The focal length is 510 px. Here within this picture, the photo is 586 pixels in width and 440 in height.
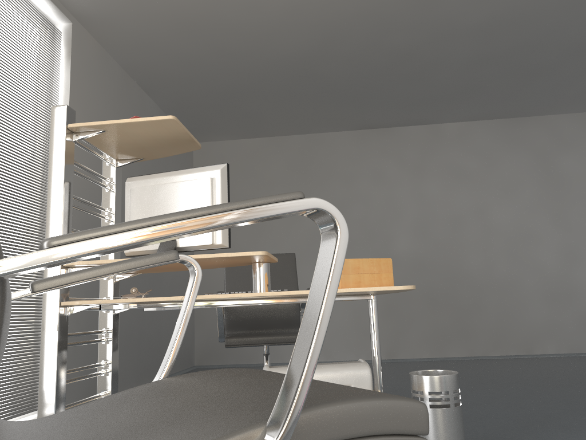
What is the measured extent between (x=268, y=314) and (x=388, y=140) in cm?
407

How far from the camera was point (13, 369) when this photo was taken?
312 cm

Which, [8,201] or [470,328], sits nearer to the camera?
[8,201]

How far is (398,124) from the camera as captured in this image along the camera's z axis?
21.7 ft

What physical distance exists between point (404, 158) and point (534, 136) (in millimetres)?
1657

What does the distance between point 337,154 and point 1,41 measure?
4.30 m

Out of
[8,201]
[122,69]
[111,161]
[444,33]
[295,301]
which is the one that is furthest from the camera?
[122,69]

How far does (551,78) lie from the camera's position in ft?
17.9

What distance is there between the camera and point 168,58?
4673 millimetres

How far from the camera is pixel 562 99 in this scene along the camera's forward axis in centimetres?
603

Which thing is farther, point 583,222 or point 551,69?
point 583,222

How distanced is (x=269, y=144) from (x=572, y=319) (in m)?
4.34

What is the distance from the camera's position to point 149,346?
5.04m

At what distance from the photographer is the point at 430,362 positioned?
19.4 feet

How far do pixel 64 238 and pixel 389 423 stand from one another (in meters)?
0.43

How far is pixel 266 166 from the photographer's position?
22.3 feet

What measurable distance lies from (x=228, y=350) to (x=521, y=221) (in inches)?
158

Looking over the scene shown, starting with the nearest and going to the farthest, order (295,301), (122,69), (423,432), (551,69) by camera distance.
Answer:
(423,432) → (295,301) → (122,69) → (551,69)

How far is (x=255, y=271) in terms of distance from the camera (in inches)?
87.7

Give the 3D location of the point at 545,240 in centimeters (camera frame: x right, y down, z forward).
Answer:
(311, 25, 625)

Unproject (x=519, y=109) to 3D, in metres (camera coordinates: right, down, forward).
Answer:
(2.80, -1.37, 6.26)

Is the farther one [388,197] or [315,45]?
[388,197]

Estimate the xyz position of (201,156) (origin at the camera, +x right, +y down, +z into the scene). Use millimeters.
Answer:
(-1248, -872, 6937)
